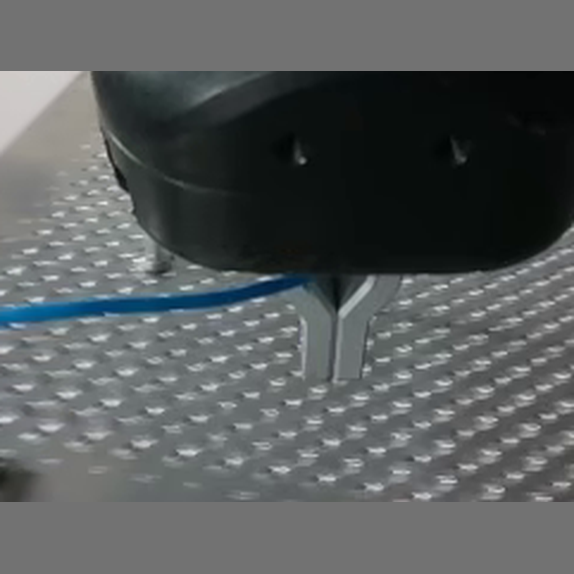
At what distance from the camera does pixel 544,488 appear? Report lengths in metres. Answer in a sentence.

The estimated depth of pixel 544,488 from the camera is 0.310 meters.

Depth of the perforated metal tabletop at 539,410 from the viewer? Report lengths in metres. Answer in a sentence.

The distance from the camera to the perforated metal tabletop at 539,410 is 0.348 meters.

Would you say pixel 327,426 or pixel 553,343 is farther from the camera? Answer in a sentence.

Between pixel 553,343 and pixel 327,426, the one that lies farther from the camera is pixel 553,343.

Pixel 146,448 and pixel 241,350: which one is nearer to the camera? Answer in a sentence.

From the camera's viewpoint, the closer of pixel 146,448 and pixel 241,350 is pixel 146,448.

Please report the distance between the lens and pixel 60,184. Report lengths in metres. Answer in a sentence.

Seen from the camera, pixel 60,184 lies at a depth of 0.467 meters.

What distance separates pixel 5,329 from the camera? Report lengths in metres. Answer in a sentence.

Relative to the camera, pixel 5,329 sits at a depth of 0.352 meters.

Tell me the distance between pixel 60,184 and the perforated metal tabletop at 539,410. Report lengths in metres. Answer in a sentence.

A string stretched from pixel 60,184 to the perforated metal tabletop at 539,410 would measure 0.318 meters.

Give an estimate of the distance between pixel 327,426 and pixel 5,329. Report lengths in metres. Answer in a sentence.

Pixel 327,426 and pixel 5,329 sit about 0.164 meters from each other.

